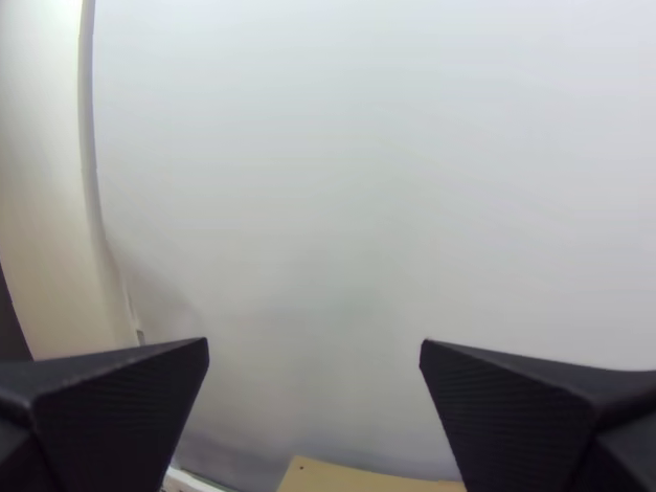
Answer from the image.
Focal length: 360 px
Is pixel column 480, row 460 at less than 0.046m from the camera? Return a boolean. false
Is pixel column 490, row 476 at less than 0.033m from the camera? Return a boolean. false
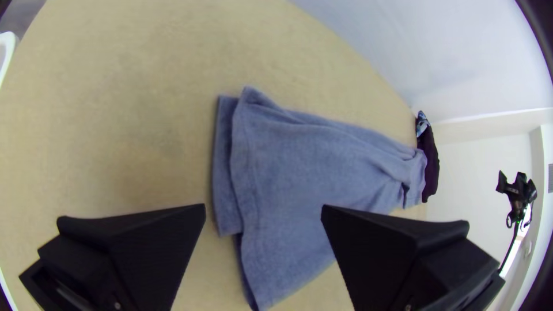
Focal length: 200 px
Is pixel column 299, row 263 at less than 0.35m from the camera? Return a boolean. true
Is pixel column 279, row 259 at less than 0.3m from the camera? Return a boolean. true
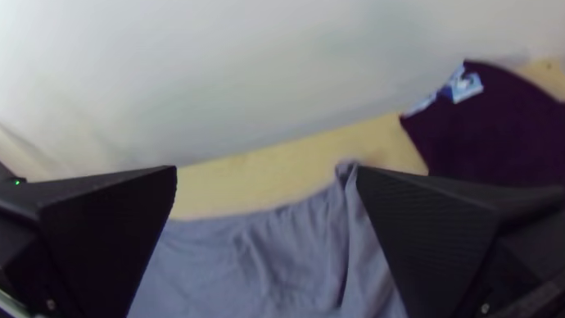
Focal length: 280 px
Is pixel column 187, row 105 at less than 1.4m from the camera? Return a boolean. true
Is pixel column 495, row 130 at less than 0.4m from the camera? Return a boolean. true
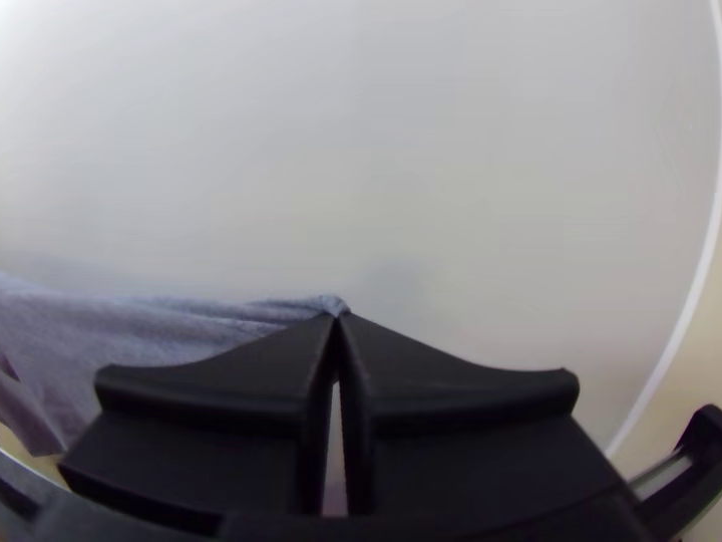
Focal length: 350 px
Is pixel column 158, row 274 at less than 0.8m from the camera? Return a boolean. true
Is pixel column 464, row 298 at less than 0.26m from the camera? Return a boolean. false
